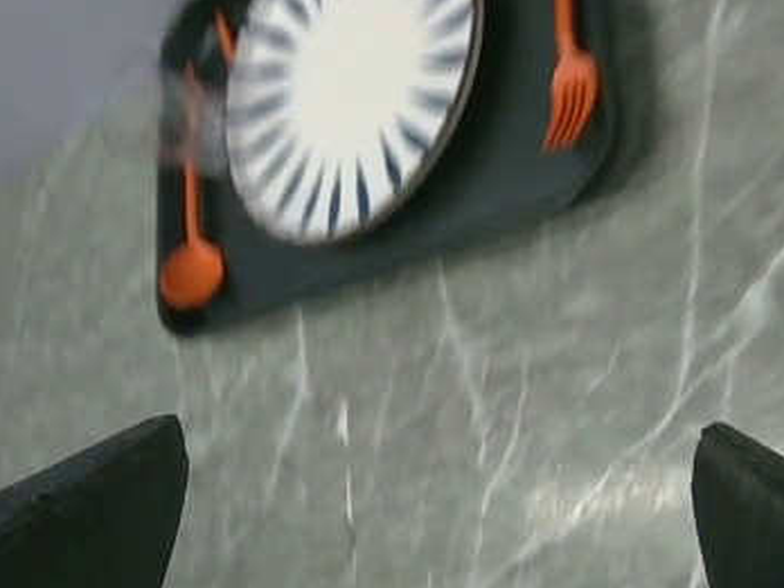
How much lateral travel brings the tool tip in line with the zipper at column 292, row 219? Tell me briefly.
I can't tell, because I don't see any zipper.

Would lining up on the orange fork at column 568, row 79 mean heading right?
Yes.

